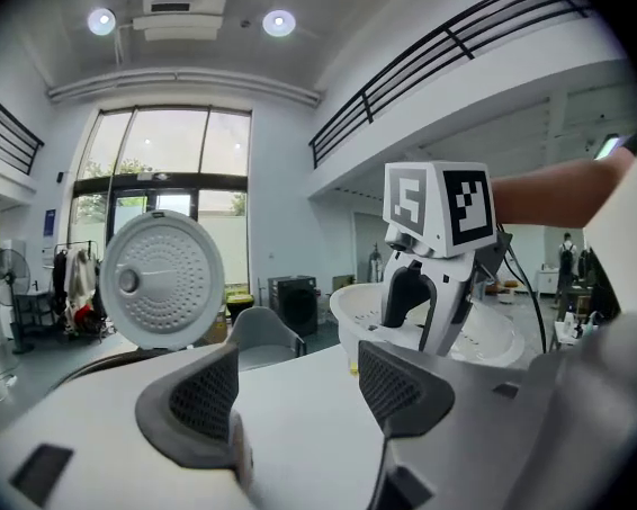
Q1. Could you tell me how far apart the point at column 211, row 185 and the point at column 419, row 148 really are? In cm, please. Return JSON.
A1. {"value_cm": 402}

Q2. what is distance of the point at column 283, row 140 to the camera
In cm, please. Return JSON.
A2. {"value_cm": 379}

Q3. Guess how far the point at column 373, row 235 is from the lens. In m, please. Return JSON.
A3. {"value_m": 5.20}

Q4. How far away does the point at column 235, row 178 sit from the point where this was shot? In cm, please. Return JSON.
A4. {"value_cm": 339}

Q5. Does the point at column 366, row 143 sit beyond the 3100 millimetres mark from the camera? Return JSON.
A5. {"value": false}

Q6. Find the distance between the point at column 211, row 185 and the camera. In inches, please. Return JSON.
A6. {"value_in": 122}

